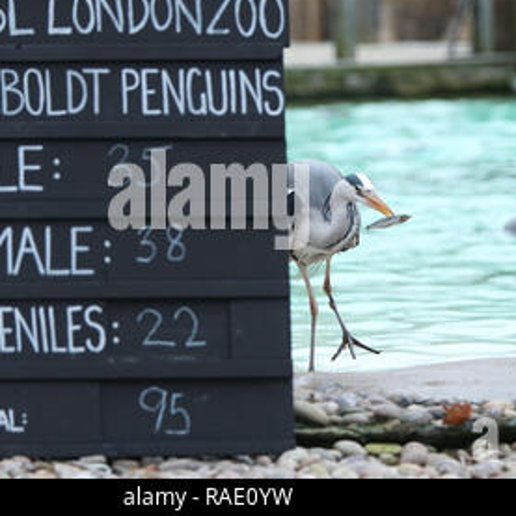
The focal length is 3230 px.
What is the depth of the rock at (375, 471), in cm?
791.4
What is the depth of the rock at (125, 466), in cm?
815.6
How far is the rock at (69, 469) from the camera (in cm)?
793.0
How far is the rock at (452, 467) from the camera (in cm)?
809.8
